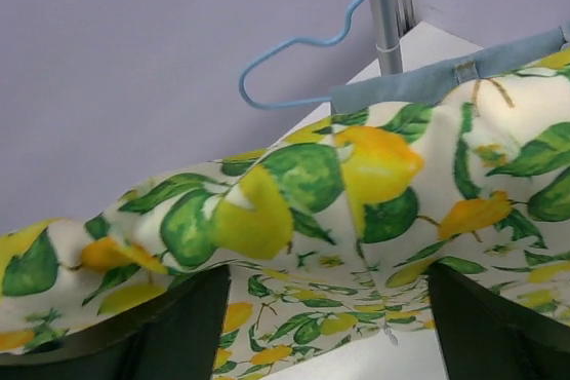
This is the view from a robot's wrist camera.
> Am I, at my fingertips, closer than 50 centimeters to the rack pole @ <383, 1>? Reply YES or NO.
YES
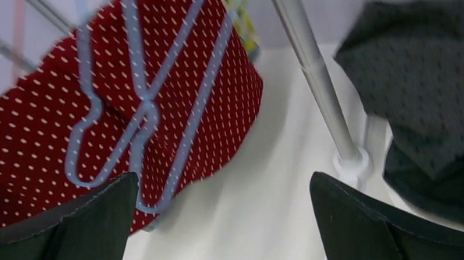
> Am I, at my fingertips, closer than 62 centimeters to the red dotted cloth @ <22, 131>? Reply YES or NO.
YES
